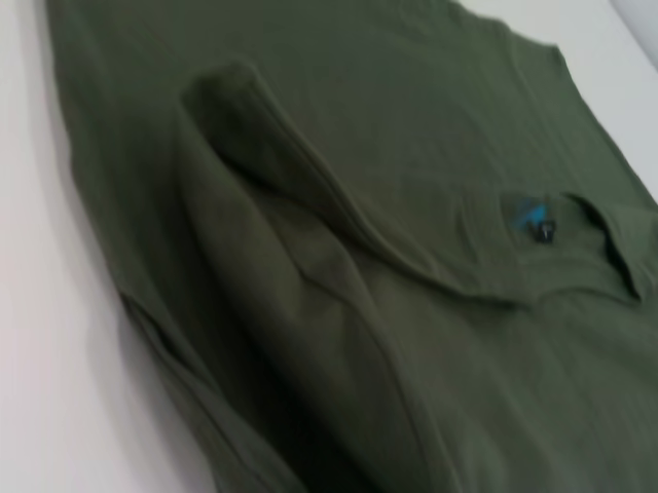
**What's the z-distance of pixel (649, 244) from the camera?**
Depth: 47.7 centimeters.

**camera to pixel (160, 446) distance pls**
The depth is 17.6 centimeters.

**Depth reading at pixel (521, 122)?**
Around 47.1 centimeters.

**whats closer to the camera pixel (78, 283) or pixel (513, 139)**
That would be pixel (78, 283).

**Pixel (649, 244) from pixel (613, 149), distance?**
approx 12.0 centimeters

